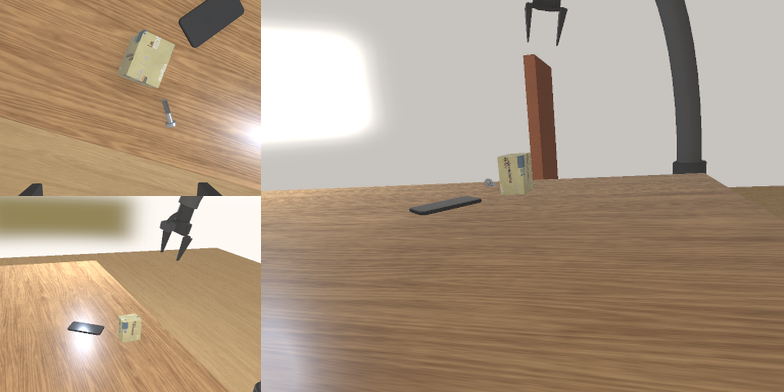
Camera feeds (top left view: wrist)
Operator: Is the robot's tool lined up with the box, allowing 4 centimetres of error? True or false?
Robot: false
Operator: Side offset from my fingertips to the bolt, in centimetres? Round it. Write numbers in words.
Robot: right by ten centimetres
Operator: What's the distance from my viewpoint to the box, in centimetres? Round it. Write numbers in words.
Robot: thirty-seven centimetres
